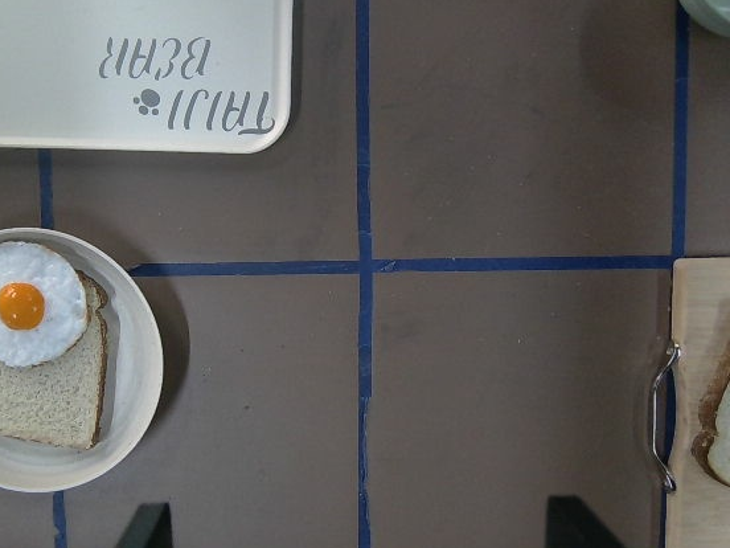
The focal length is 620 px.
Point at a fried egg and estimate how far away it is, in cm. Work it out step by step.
Pixel: (25, 297)
Edges: (27, 242), (27, 365)
Span in the image = 365 − 242 = 123 px
Real span ≈ 9.1 cm
Depth = focal length × real span ÷ span in the image = 620 × 9.1 ÷ 123 = 45.9 cm
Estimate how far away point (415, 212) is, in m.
0.464
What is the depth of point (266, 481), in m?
0.483
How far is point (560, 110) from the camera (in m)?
0.456
